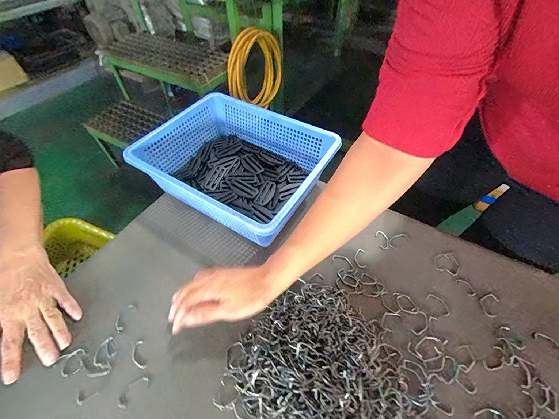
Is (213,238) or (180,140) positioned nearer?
(213,238)

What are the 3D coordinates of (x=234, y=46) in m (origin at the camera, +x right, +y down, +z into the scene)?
(-0.197, -0.705, 1.116)

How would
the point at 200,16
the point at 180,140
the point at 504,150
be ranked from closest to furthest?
the point at 504,150 → the point at 180,140 → the point at 200,16

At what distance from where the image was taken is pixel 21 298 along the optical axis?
1.161 ft

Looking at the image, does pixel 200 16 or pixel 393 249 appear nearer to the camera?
pixel 393 249

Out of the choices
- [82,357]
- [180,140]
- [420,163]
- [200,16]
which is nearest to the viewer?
[420,163]

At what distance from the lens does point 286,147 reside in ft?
1.717

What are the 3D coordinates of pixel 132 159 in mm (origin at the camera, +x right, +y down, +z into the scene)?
(-243, -83, 425)

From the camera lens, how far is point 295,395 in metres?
0.290

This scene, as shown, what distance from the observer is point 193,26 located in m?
1.724

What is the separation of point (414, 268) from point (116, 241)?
496mm

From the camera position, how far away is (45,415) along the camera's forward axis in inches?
11.63

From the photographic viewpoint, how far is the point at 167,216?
0.474m

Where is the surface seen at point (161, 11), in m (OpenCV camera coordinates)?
(-0.937, -1.575, 2.042)

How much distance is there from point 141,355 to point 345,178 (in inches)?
13.46

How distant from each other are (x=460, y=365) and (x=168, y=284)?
40.9cm

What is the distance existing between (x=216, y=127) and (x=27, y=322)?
0.448 metres

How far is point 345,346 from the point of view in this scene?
0.317m

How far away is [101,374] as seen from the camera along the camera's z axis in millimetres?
322

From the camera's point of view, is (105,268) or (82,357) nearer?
(82,357)

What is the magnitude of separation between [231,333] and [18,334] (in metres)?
0.277

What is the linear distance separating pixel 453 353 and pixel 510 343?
8.0 cm

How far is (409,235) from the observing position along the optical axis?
0.442 m
